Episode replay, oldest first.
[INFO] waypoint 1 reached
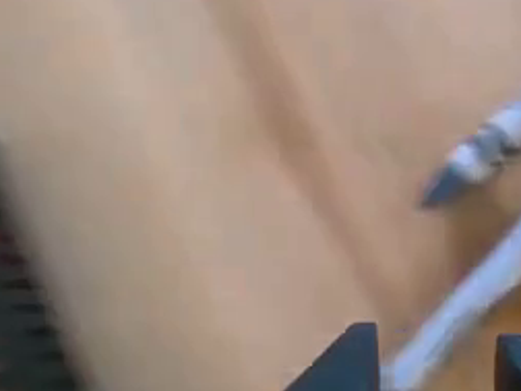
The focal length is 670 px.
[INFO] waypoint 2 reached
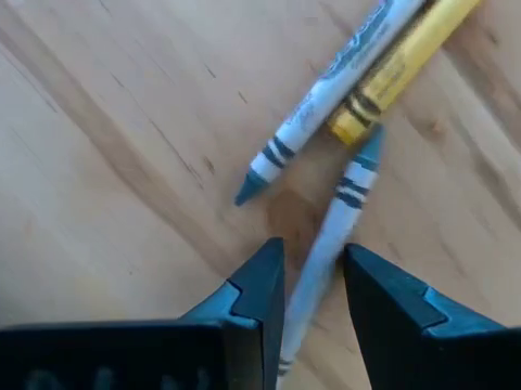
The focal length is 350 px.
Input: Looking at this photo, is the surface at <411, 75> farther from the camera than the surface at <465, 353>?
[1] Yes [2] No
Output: [1] Yes
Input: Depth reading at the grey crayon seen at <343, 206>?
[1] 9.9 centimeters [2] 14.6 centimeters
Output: [1] 9.9 centimeters
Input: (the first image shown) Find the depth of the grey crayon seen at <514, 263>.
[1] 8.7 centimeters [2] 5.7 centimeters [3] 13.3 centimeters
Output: [3] 13.3 centimeters
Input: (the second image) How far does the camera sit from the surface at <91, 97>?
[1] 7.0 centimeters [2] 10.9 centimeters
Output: [2] 10.9 centimeters
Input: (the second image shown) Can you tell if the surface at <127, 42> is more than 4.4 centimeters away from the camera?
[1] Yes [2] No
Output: [1] Yes
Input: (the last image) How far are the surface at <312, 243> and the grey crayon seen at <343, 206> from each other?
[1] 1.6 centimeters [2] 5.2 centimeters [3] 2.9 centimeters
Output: [1] 1.6 centimeters
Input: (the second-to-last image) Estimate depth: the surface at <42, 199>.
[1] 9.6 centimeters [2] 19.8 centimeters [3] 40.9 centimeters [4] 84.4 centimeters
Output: [2] 19.8 centimeters
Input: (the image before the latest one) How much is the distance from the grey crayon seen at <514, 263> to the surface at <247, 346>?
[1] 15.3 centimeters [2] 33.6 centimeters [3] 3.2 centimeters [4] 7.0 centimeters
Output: [4] 7.0 centimeters
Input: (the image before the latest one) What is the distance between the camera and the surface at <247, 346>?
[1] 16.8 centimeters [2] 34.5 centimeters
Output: [1] 16.8 centimeters
